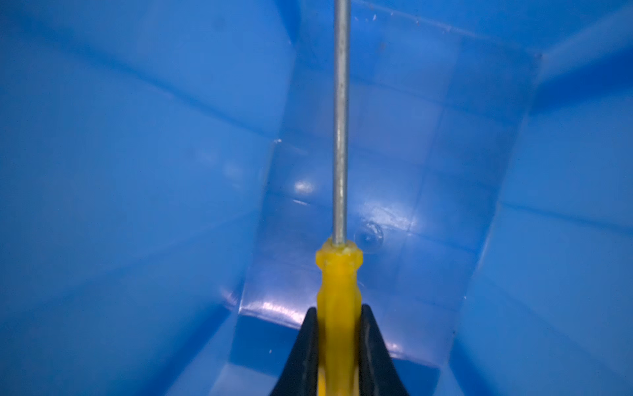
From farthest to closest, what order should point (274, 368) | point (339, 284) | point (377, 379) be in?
point (274, 368), point (339, 284), point (377, 379)

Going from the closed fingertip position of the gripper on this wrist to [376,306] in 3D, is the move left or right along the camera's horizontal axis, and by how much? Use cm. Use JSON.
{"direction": "right", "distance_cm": 3.0}

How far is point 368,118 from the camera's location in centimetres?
11.9

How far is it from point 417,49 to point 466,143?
52 millimetres

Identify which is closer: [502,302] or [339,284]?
[339,284]

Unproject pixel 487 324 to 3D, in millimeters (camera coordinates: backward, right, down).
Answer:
(-111, 80, 62)

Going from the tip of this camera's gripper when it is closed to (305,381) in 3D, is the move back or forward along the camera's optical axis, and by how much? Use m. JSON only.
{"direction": "back", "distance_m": 0.039}

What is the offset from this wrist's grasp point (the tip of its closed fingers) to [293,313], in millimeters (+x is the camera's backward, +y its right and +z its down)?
(-38, -19, 17)

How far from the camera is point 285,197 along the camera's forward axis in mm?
124

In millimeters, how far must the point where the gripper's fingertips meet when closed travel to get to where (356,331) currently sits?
19

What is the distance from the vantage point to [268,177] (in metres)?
0.121

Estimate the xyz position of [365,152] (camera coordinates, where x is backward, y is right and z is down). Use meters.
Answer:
(-0.122, 0.021, -0.020)

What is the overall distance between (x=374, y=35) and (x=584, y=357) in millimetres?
147

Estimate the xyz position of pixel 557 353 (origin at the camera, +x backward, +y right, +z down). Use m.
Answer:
(-0.081, 0.084, 0.056)

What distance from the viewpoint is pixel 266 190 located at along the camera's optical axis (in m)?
0.123

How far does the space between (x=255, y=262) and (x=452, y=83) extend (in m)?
0.141

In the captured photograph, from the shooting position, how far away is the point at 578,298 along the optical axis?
7.9 cm

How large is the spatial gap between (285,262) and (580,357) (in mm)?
124

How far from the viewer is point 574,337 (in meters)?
0.078

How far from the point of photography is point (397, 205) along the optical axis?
0.125 m

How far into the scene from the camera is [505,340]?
0.331 ft

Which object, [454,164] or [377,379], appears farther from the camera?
[454,164]

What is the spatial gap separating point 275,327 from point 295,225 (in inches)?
2.34

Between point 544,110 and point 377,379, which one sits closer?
point 377,379

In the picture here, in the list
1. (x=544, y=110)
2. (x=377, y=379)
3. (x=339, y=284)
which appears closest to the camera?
(x=377, y=379)

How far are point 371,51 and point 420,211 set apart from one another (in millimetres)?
84

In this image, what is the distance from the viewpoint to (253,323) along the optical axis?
132 mm
